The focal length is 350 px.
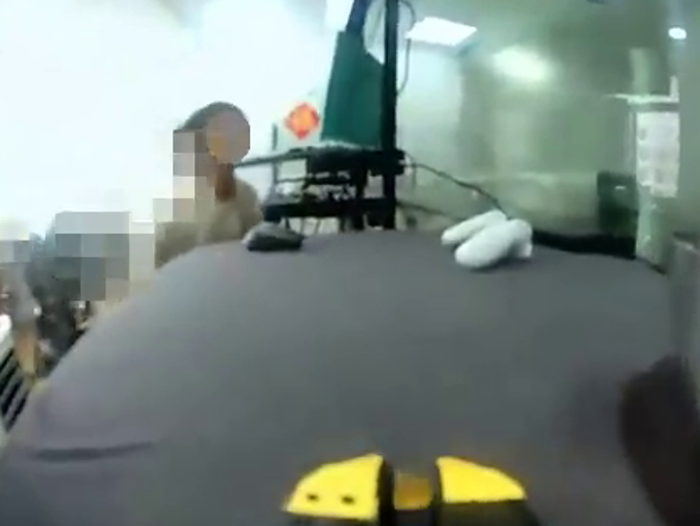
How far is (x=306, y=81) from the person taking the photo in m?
3.116

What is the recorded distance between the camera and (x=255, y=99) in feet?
10.354

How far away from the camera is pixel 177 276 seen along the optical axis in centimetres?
41.6

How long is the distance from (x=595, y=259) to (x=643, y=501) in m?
0.447

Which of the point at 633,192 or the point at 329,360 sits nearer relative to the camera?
the point at 329,360

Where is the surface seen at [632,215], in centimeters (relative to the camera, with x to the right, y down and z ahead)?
(46.8, -9.5, 45.4)

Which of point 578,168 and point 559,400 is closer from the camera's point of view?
point 559,400

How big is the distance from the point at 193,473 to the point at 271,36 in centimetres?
374.1

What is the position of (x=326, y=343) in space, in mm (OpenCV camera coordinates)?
(-16, 52, 226)

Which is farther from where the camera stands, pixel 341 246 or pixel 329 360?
pixel 341 246

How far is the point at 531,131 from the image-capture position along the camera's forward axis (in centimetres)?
70.5

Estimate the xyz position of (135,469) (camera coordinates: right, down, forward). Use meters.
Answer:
(-0.097, 0.082, 0.111)

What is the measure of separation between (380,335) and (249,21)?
3.759 m

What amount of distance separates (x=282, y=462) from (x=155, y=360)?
0.443 feet

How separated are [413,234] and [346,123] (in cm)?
30.2

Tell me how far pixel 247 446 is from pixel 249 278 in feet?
0.892

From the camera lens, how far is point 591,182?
54.3 centimetres

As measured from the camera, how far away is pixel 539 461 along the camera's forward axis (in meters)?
0.108

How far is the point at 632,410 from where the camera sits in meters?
0.123

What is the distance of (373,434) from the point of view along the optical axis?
13.7cm

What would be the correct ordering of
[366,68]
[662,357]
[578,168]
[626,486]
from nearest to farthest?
[626,486], [662,357], [578,168], [366,68]

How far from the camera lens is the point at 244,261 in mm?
478

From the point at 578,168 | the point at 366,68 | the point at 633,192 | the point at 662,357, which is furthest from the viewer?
the point at 366,68
